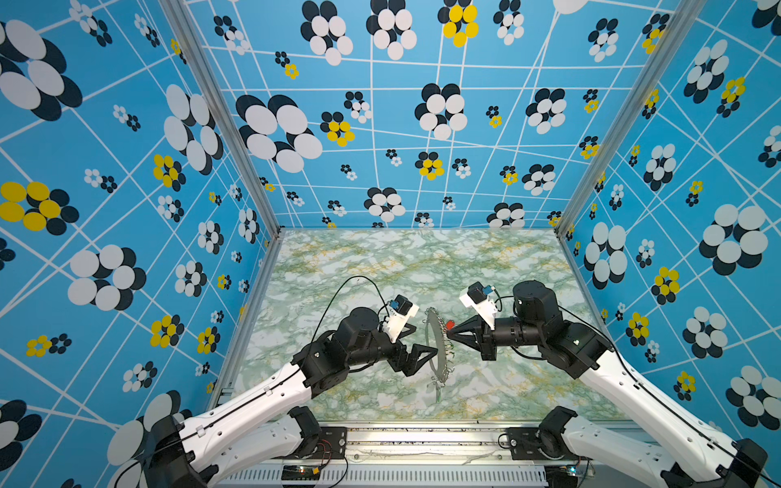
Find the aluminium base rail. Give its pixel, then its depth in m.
(392, 456), 0.734 m
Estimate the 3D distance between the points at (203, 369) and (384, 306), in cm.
60.8
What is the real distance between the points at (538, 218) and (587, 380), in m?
0.85
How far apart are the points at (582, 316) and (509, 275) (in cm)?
26.0
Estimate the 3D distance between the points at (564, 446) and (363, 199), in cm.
95.4
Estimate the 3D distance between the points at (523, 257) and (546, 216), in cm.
21.5
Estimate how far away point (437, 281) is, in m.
1.07
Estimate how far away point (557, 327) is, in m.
0.54
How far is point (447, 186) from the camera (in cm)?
111.6
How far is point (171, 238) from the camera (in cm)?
71.7
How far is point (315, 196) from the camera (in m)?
1.14
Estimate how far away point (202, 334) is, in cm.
83.8
